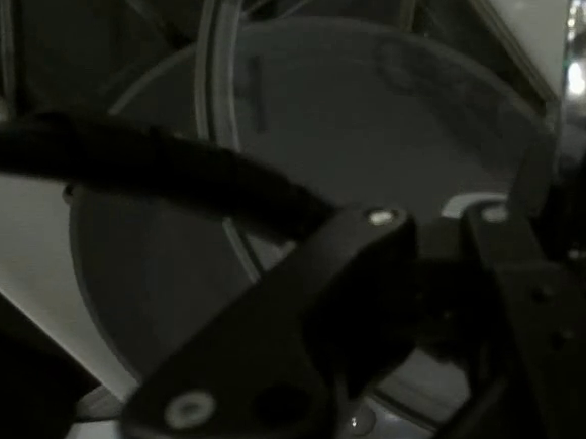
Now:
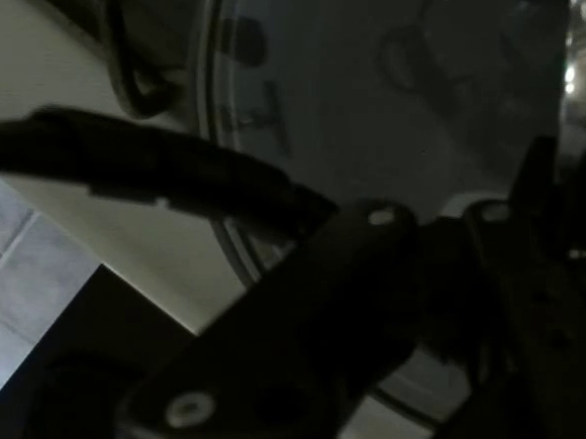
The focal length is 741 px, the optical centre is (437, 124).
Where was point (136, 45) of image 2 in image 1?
[33, 97]
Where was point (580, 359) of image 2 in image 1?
on the gripper
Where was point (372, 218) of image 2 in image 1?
on the gripper
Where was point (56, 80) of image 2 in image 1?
out of view
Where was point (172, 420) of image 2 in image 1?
on the gripper
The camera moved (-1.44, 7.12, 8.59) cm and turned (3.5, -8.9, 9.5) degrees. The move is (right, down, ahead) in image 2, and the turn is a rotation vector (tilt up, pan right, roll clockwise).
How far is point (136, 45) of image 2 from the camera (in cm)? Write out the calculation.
Same point in image 1: (33, 97)
Lens distortion: small
Corrected for the turn = (33, 97) rotated by (-3.5, 8.9, -9.5) degrees = (175, 196)
Parallax in y = 196 − 45 = 151 px
Pixels from centre = 196 − 124 = 72 px
Depth = (focal length × move down − pixels from centre × move ahead) / parallax = (741 × 7.12 − 72 × 8.59) / 151 = (5275.92 − 618.48) / 151 = 4657.44 / 151 = 30.8 cm
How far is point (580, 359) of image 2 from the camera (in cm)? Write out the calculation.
Same point in image 1: it moves with the camera, so can't triangulate
Estimated depth ≈ 8.3 cm
